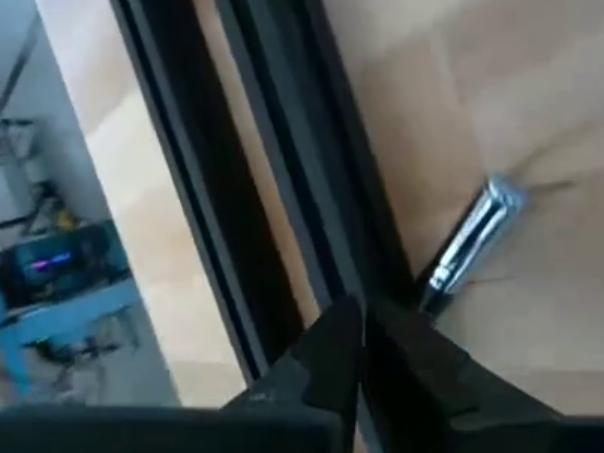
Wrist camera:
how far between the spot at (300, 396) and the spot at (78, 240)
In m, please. 1.867 m
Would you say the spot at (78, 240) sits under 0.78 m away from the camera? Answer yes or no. No
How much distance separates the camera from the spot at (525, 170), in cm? 9.8 cm
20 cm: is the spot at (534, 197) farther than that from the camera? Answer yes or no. No
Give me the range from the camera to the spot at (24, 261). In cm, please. 163.1 cm
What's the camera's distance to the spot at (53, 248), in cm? 169.8 cm
